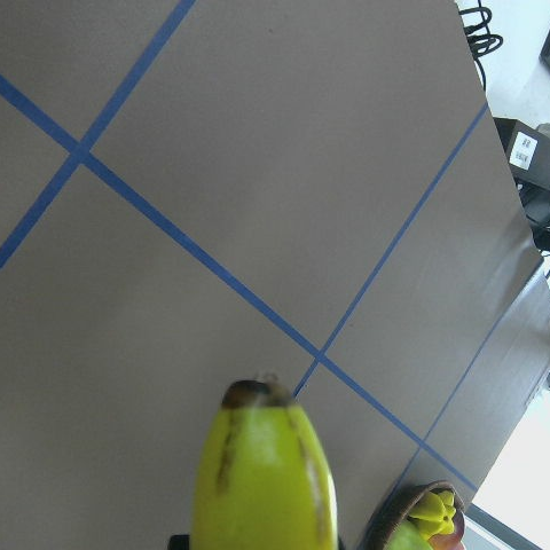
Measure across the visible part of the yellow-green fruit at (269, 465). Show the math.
Physical size ≈ 2.9 cm
Edges: (199, 465), (327, 465)
Apparent size = 327 − 199 = 128 px
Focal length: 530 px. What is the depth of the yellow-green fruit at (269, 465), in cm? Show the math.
Depth = focal length × physical size / apparent size = 530 × 2.9 / 128 = 12.0 cm
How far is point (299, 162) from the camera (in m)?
0.522
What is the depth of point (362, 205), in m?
0.605
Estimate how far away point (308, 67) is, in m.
0.490
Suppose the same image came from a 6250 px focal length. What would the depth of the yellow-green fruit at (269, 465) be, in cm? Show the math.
Depth = focal length × physical size / apparent size = 6250 × 2.9 / 128 = 141.6 cm
